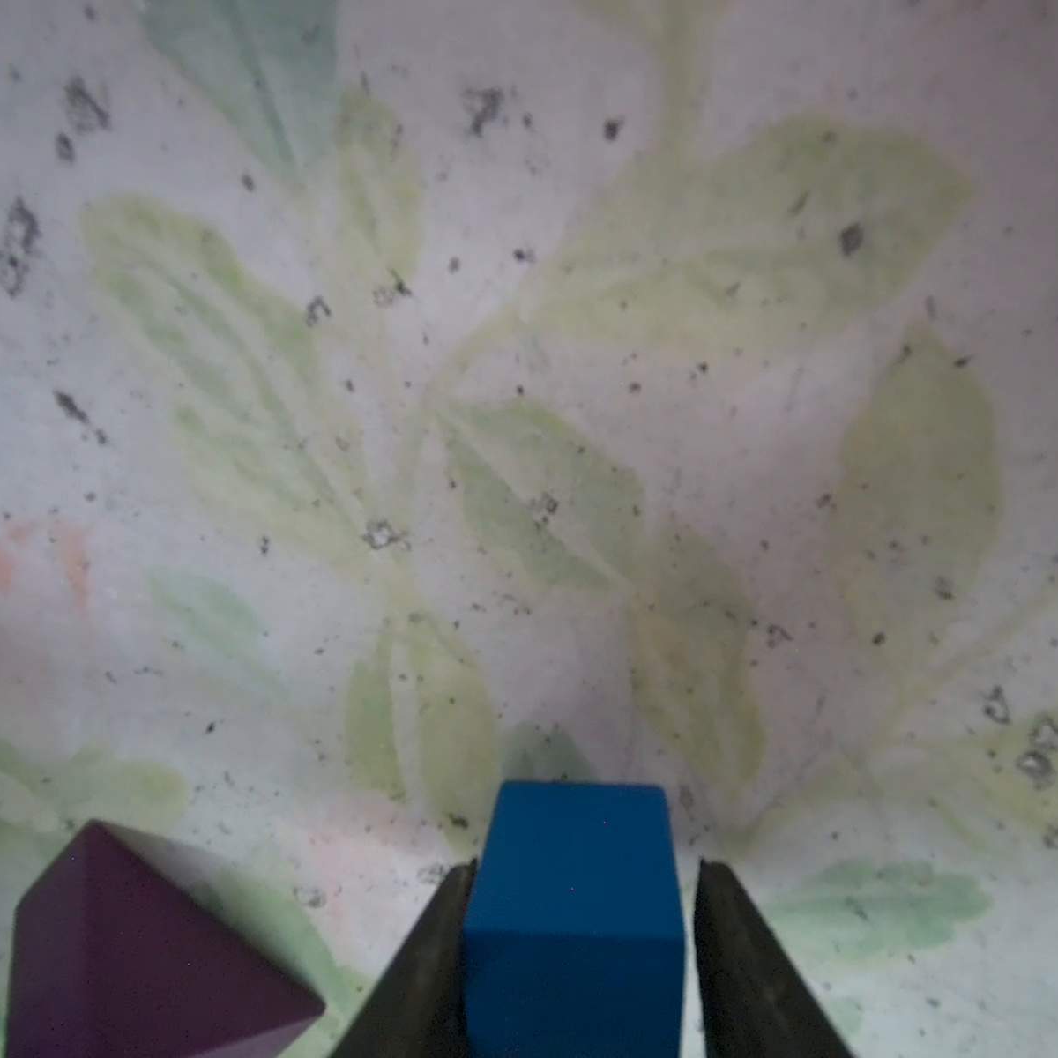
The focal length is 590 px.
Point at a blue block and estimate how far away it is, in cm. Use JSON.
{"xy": [571, 923], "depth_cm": 7.6}
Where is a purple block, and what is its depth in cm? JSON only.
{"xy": [137, 979], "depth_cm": 10.0}
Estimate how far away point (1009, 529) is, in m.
0.091
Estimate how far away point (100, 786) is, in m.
0.110
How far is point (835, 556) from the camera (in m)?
0.093
